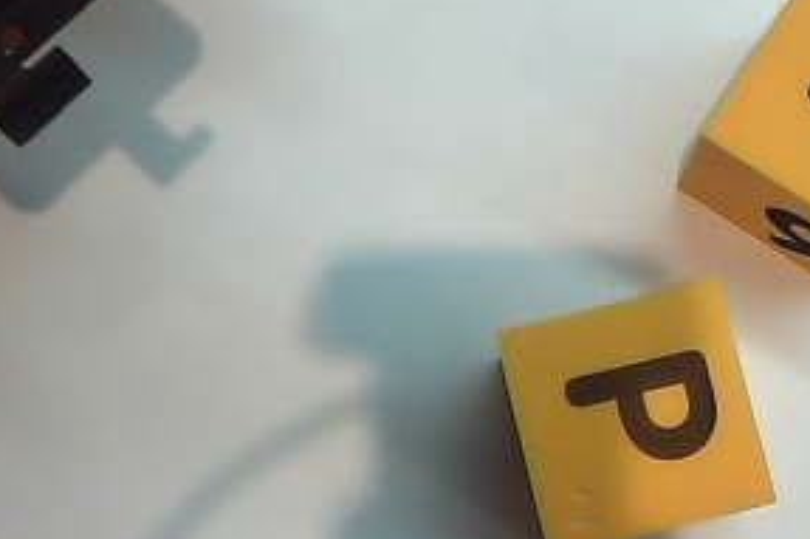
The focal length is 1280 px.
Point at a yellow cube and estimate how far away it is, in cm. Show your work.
Location: (630, 396)
Edge pixels: (524, 445), (745, 388)
Size in the image = √((745 - 524)² + (445 - 388)²) = 228 px
Real size ≈ 4.9 cm
Depth = focal length · real size / size in the image = 1280 · 4.9 / 228 = 27.5 cm
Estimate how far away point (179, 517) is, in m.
0.32
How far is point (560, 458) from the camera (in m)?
0.27
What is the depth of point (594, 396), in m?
0.27
